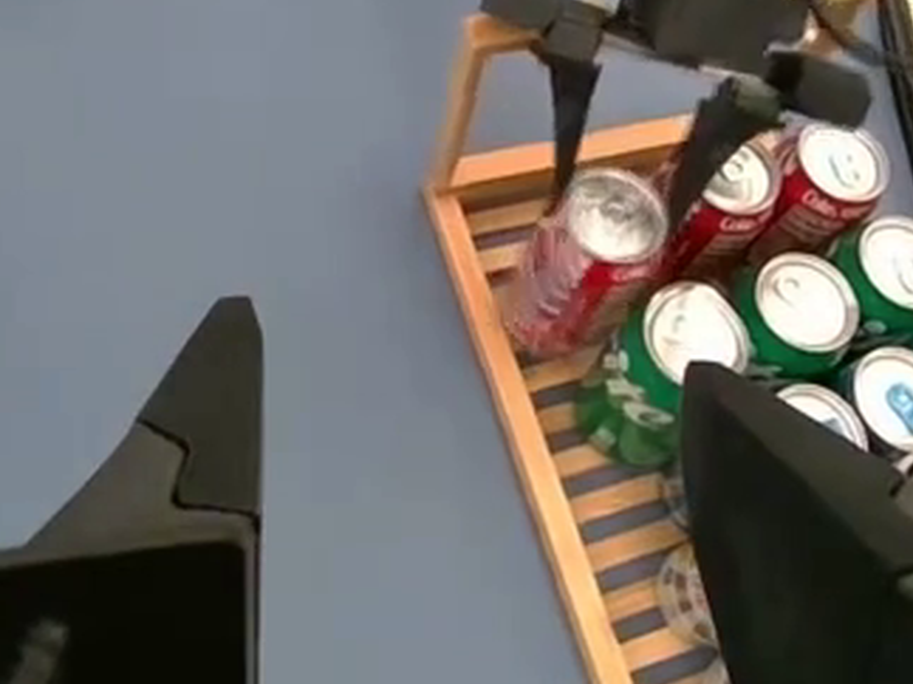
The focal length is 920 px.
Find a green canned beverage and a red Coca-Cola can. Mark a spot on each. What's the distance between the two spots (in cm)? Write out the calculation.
Green canned beverage: pixel (888, 255), depth ≈ 48.8 cm
Red Coca-Cola can: pixel (832, 156), depth ≈ 51.3 cm
Gap in the image plane ≈ 5.9 cm
Depth gap = 51.3 - 48.8 = 2.5 cm
Straight-line distance = sqrt(gap in the image plane^2 + depth gap^2) = sqrt(5.9^2 + 2.5^2) = 6.4 cm
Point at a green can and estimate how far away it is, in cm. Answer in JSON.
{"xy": [682, 329], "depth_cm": 44.4}
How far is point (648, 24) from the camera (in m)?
0.398
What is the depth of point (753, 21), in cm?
37.5
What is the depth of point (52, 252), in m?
0.537
